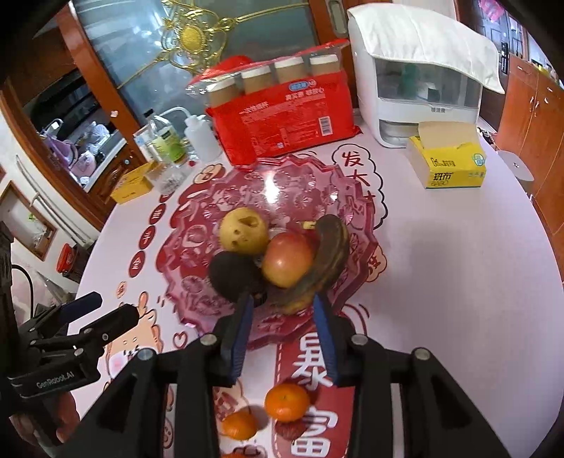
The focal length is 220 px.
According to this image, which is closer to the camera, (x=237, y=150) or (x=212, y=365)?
(x=212, y=365)

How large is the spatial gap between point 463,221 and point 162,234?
56.0cm

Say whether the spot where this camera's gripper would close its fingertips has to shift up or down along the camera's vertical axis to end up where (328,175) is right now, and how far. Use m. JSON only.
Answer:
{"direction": "up", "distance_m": 0.128}

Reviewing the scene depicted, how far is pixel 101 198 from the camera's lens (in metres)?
1.044

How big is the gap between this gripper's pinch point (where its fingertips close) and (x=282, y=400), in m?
0.126

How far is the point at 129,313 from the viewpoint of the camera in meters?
0.126

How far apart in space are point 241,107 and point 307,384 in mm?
437

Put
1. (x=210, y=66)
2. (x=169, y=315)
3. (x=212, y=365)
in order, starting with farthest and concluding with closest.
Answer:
(x=210, y=66) > (x=169, y=315) > (x=212, y=365)

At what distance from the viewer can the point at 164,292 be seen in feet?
1.056

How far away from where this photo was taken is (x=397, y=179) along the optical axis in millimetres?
324

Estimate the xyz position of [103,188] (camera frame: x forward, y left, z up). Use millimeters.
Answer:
(1053, 1226, 368)

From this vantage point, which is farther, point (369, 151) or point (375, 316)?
point (369, 151)

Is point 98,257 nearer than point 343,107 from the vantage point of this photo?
No

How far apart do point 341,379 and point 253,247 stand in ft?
0.720

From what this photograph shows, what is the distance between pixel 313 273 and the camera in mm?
207

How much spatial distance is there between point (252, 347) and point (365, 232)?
16.1 centimetres

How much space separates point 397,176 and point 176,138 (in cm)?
55.5

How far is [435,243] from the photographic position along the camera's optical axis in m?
0.247

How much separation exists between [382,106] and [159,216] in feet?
1.694

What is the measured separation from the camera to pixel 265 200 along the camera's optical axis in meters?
0.339

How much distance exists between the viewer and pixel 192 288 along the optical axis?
253 mm

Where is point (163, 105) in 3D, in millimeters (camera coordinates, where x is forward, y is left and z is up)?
(486, 365, 420)

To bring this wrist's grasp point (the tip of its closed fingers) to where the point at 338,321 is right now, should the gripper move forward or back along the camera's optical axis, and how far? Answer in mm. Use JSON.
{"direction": "back", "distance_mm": 40}

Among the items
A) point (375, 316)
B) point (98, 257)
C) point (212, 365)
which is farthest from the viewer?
point (98, 257)

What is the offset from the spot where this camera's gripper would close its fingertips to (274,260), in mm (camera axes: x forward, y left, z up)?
(102, 11, 17)

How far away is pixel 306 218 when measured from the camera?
312mm

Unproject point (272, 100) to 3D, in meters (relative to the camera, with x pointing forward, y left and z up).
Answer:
(0.330, 0.018, 0.257)
